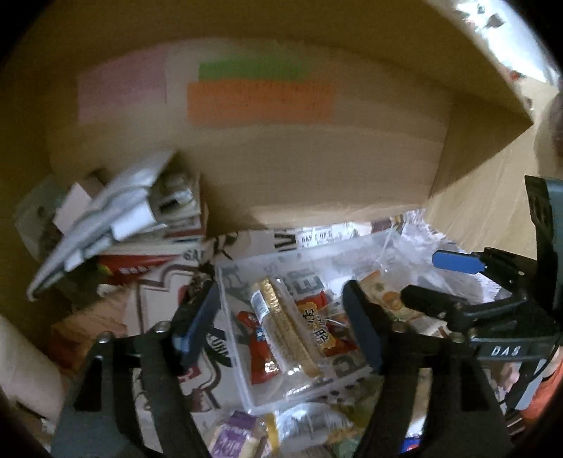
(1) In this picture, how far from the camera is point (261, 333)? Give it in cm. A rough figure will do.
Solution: That's 21 centimeters.
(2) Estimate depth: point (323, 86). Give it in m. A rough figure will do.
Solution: Roughly 0.26 meters.
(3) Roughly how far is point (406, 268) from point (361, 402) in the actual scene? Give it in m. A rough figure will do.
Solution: It comes to 0.25 meters.
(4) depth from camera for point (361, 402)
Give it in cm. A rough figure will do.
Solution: It's 16 centimeters away.
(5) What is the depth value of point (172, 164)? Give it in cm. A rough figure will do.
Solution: Roughly 27 centimeters from the viewpoint.
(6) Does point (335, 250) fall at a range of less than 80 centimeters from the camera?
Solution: Yes.
